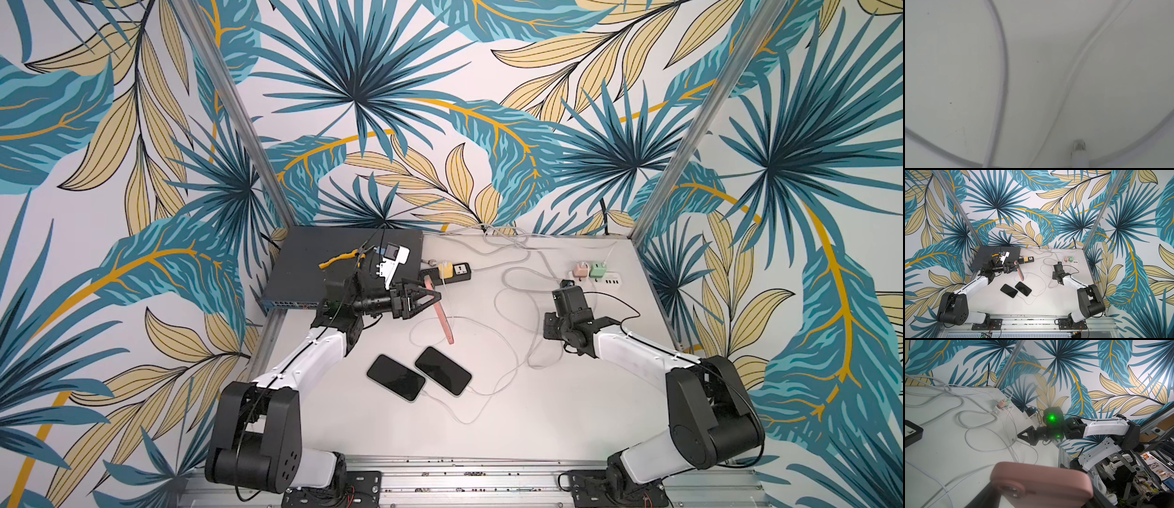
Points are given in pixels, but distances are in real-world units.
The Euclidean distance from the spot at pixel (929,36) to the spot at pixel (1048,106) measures 11 centimetres.
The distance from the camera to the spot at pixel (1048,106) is 16 centimetres.
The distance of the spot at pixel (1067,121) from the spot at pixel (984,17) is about 10 centimetres.
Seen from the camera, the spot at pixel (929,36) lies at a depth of 17 centimetres.
